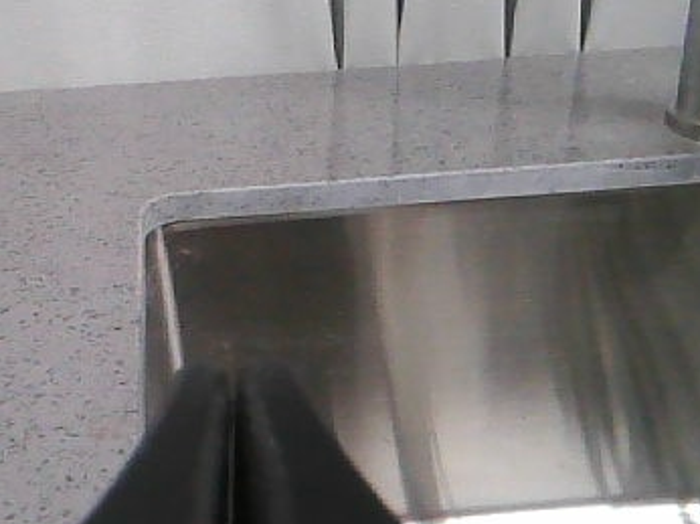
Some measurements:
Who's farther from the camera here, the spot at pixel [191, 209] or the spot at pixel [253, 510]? spot at pixel [191, 209]
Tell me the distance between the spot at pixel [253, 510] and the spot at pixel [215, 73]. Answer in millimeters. 558
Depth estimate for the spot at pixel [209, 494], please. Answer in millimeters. 87
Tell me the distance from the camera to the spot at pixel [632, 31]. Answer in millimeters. 657
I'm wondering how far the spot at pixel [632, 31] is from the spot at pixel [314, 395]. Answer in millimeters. 324
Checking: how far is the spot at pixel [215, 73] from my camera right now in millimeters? 631
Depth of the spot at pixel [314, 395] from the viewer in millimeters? 519
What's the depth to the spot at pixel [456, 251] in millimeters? 503
